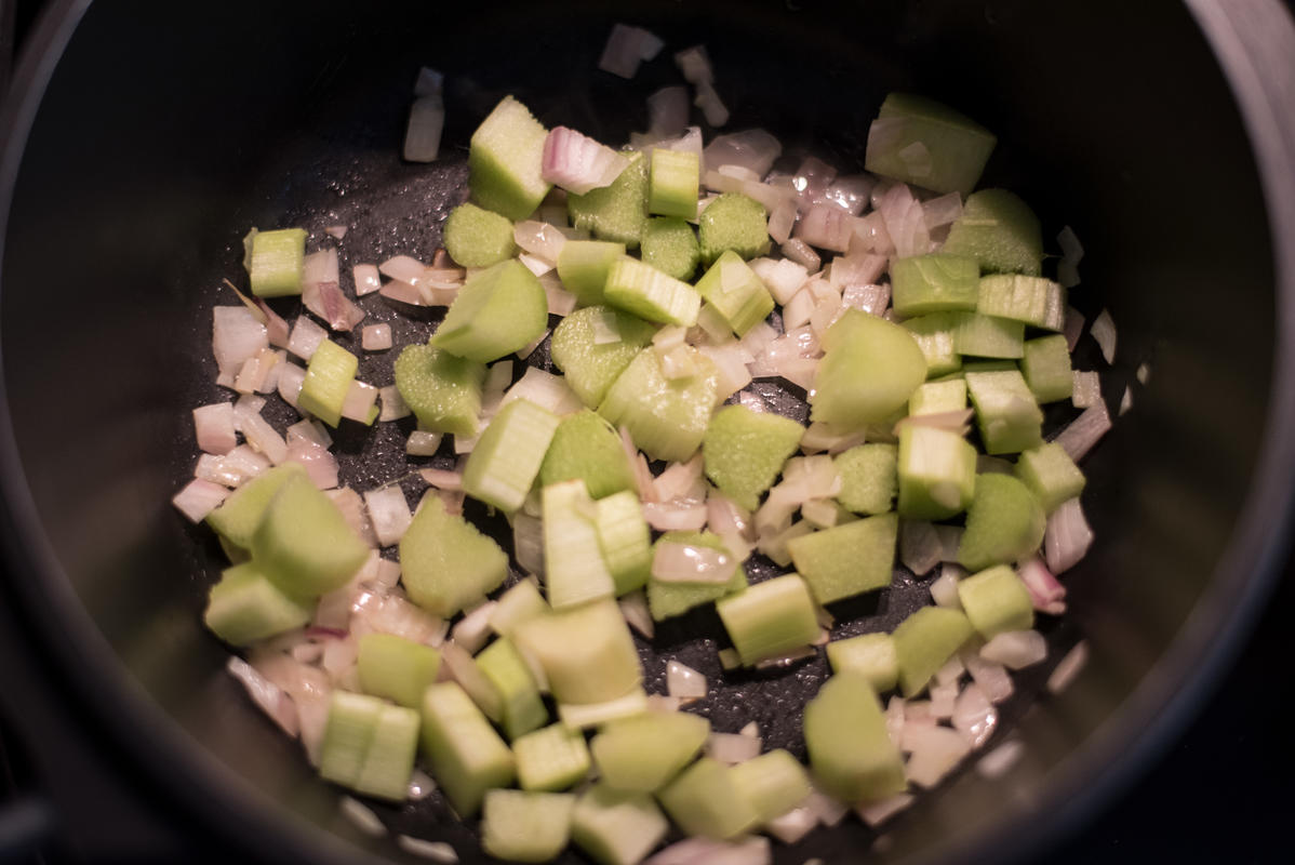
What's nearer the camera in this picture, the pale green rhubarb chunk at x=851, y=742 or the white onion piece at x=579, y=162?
The pale green rhubarb chunk is closer to the camera.

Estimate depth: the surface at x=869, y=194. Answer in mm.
Close to 220 mm.

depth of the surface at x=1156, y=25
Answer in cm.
Roughly 18.5 cm.

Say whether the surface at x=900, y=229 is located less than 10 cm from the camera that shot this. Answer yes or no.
No.

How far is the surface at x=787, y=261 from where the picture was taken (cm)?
It's about 21.3 cm away.

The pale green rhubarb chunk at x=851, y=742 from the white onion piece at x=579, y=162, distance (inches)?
Approximately 4.3 in.

